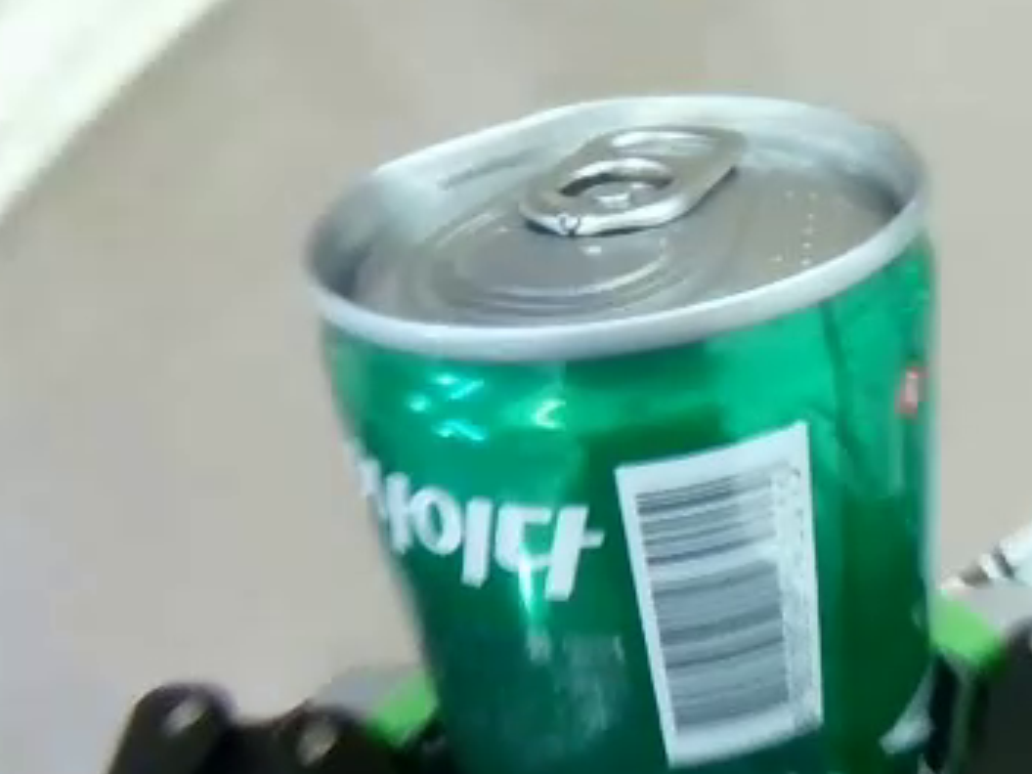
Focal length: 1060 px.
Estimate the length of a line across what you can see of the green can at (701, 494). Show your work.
Physical size ~ 5.4 cm
Edge pixels: (370, 506), (926, 487)
Size in the image = sqrt((926 - 370)**2 + (506 - 487)**2) = 556 px
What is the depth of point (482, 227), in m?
0.105
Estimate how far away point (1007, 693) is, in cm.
9.6
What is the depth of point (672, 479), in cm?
8.6
